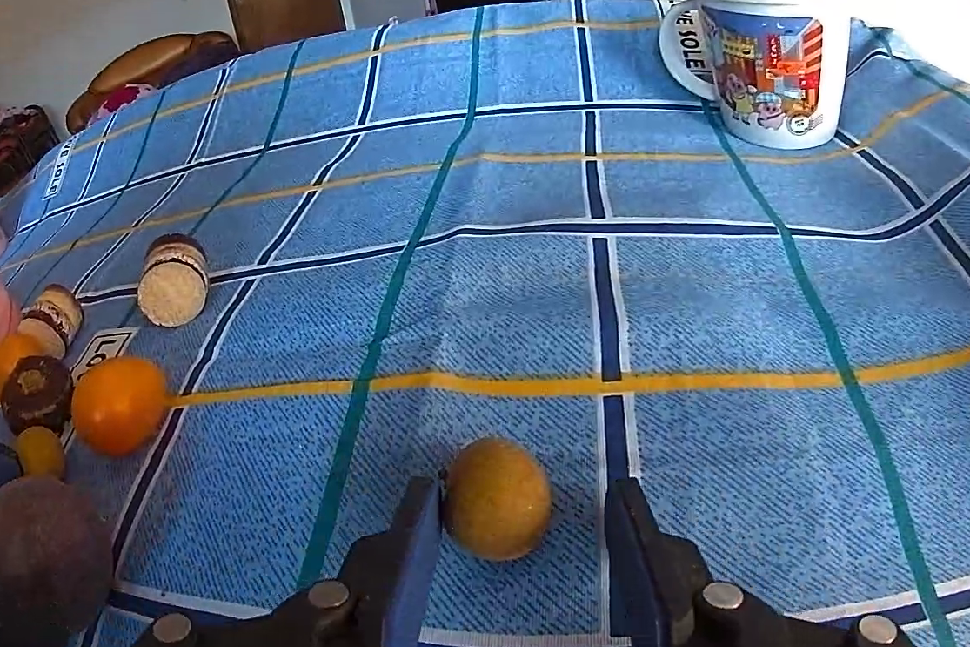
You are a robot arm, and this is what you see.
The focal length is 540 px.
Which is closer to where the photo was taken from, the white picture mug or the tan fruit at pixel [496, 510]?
the tan fruit
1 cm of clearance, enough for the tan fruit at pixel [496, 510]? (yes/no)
no
